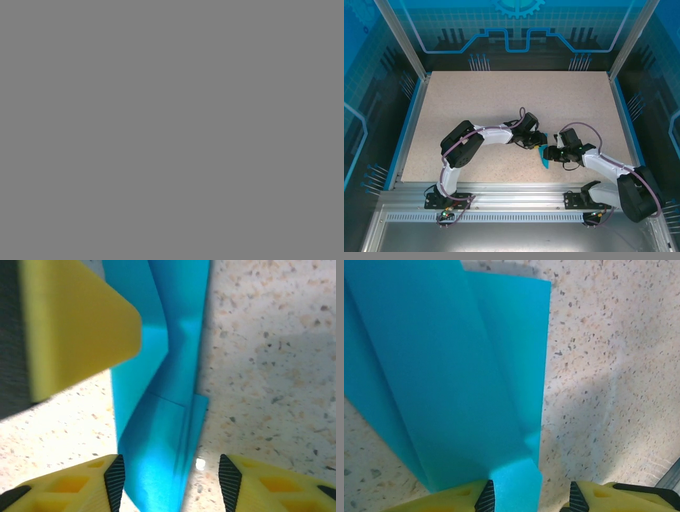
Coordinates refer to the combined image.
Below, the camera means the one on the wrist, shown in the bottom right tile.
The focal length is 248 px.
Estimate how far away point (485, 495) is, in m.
0.080
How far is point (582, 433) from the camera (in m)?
0.160
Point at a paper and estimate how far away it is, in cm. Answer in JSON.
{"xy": [453, 375], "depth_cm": 7.7}
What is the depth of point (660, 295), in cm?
17.7
